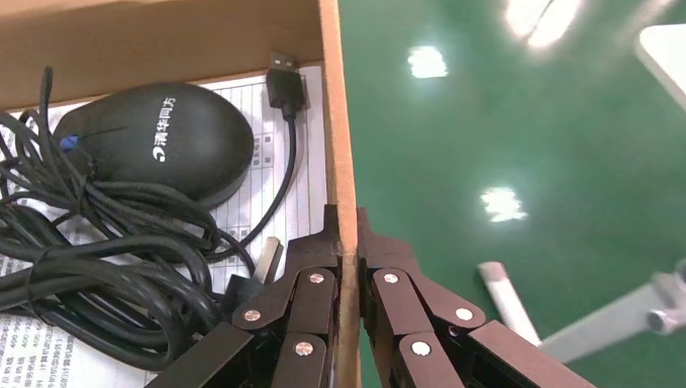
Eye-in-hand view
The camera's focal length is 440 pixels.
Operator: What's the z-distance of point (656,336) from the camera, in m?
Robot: ~1.10 m
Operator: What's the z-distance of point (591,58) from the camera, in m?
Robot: ~1.58 m
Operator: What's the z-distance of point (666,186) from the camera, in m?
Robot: ~1.34 m
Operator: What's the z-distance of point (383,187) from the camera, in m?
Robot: ~1.18 m
